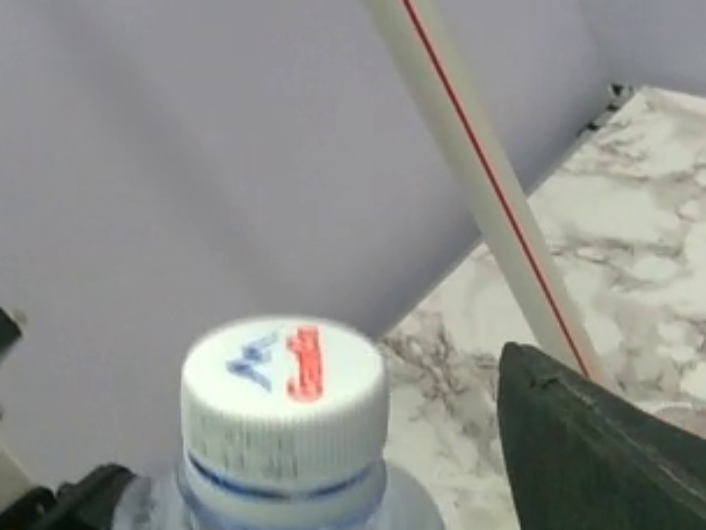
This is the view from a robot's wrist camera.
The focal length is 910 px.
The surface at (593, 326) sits 72.1 centimeters from the camera.
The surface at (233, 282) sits 75.0 centimeters from the camera.
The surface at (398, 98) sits 79.4 centimeters from the camera.
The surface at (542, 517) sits 12.7 centimeters from the camera.
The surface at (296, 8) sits 70.6 centimeters from the camera.
